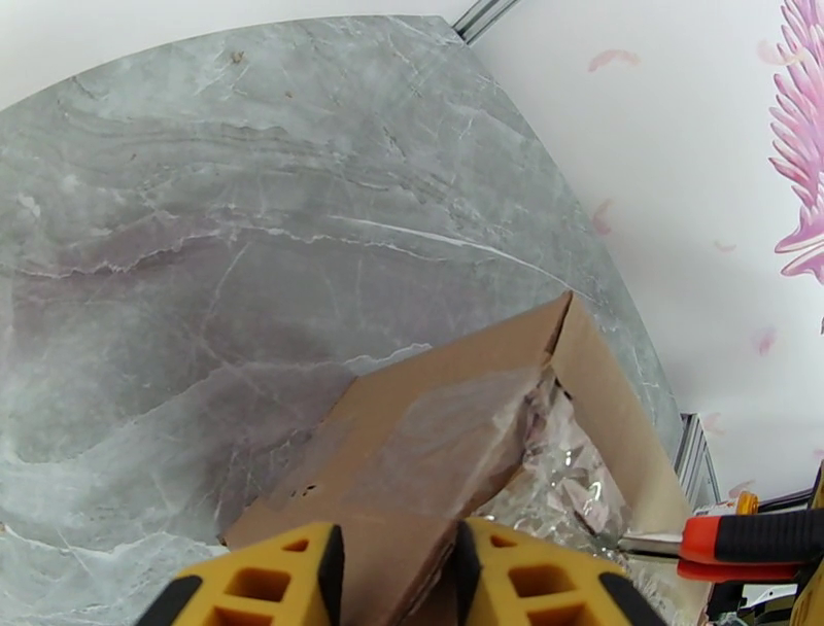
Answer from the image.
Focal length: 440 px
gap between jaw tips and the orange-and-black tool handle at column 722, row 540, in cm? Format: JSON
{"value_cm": 8.0}
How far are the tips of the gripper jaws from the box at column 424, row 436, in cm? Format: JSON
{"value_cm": 5.3}
